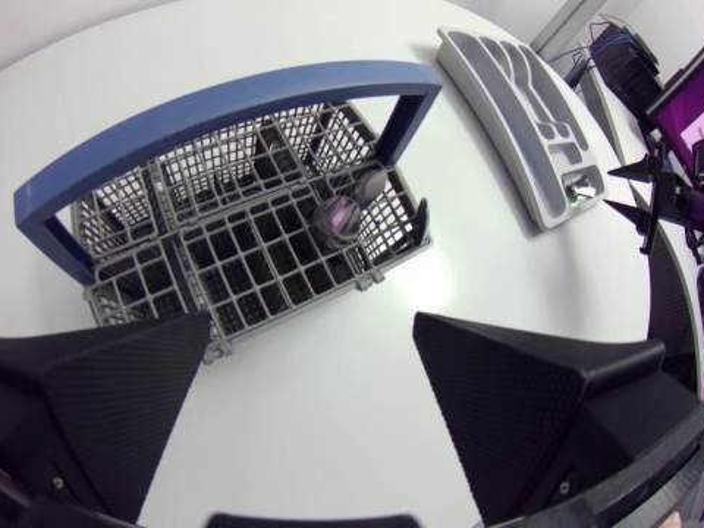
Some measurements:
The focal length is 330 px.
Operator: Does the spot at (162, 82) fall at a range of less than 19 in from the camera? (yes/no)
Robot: Yes.
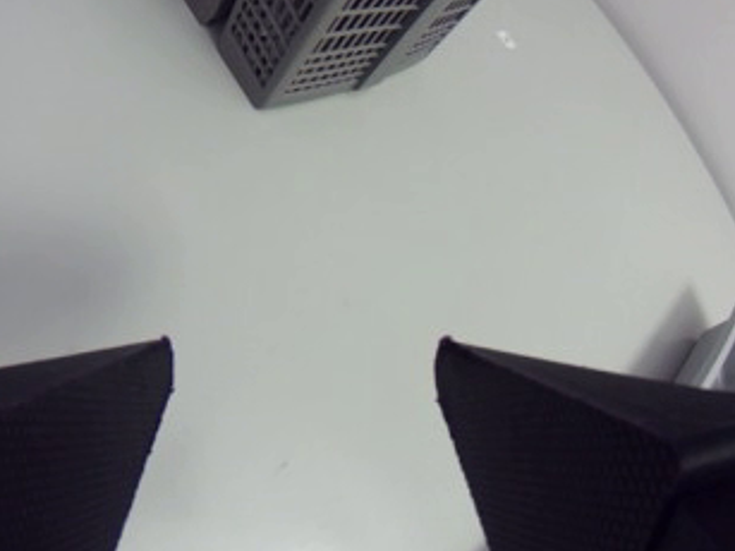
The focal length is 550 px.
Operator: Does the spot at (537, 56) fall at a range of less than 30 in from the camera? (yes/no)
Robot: Yes.
